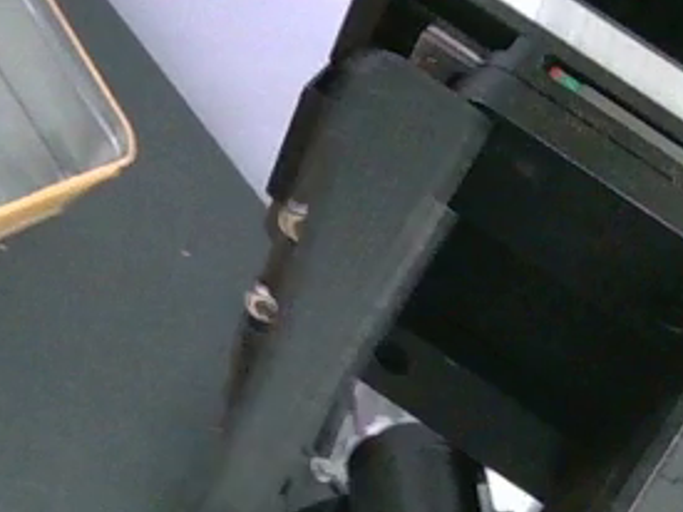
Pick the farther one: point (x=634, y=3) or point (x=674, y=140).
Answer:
point (x=674, y=140)
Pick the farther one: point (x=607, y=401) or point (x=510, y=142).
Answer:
point (x=607, y=401)
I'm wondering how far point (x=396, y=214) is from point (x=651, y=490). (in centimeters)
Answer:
around 4.7 cm
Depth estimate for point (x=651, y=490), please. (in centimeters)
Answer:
around 11.8 cm
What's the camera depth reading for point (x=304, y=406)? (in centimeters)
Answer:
around 11.5 cm
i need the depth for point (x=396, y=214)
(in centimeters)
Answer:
around 12.4 cm
